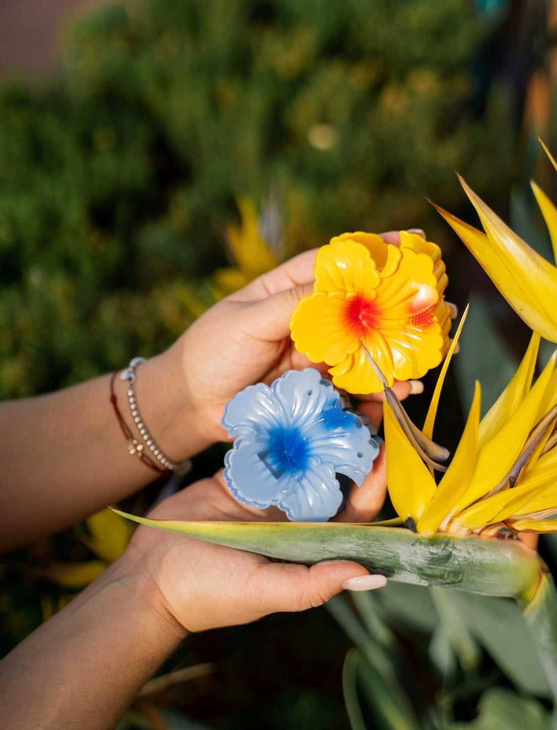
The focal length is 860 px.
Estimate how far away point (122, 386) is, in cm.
49.2
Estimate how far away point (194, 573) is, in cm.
39.6
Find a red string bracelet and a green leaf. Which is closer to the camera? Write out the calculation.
Red string bracelet: pixel (129, 435), depth ≈ 48.6 cm
Green leaf: pixel (380, 550), depth ≈ 34.8 cm
Comparison: 34.8 < 48.6
Answer: green leaf
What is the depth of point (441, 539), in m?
0.346
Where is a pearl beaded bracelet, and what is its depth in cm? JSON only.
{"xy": [142, 429], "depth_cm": 48.4}
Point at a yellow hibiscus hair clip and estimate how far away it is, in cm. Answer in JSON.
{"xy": [375, 310], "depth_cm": 39.1}
